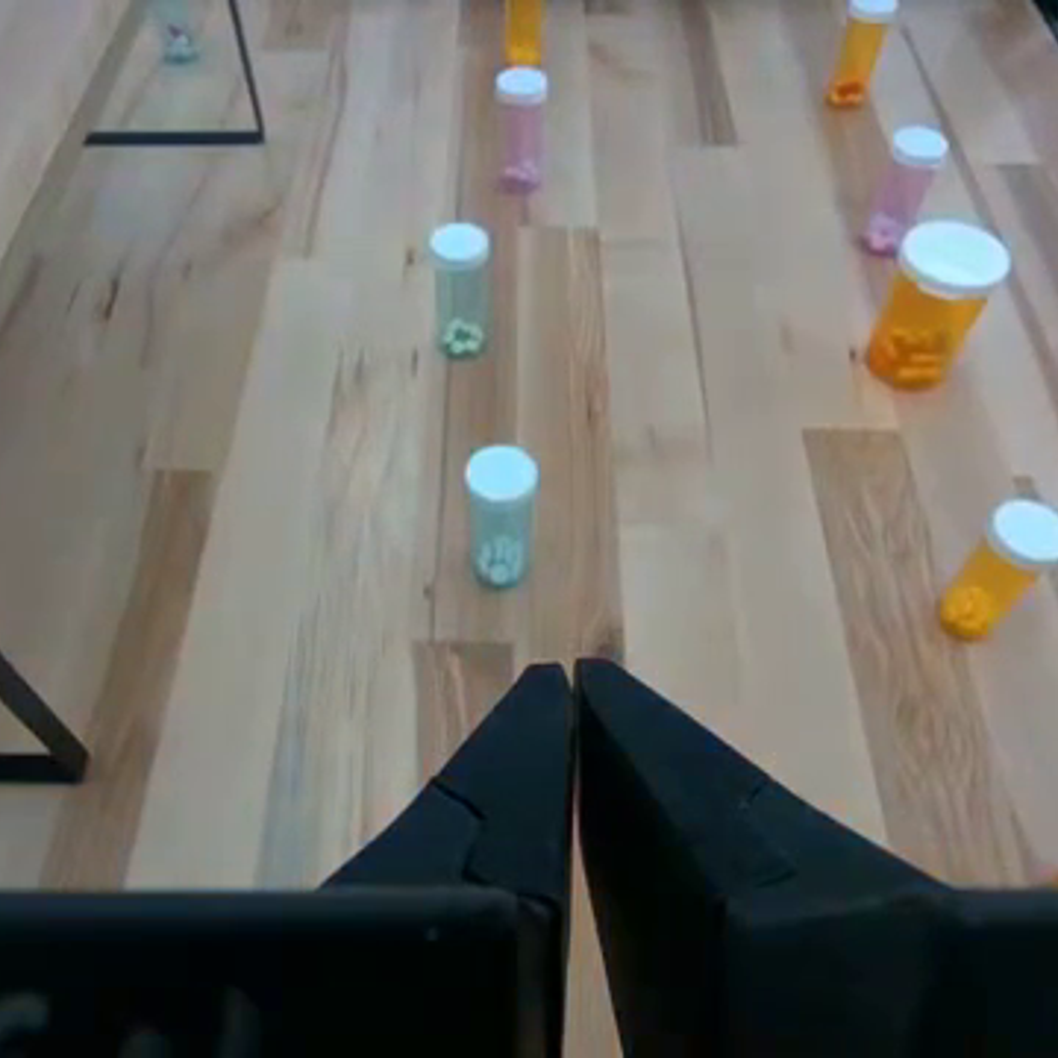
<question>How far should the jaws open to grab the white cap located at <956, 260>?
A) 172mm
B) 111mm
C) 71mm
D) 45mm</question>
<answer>D)</answer>
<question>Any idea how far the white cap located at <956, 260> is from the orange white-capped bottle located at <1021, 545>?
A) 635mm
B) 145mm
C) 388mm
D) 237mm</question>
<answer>B)</answer>
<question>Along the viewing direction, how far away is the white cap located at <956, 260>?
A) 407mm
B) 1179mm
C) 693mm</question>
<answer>A)</answer>
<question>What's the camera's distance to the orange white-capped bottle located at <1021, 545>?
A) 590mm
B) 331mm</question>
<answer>B)</answer>
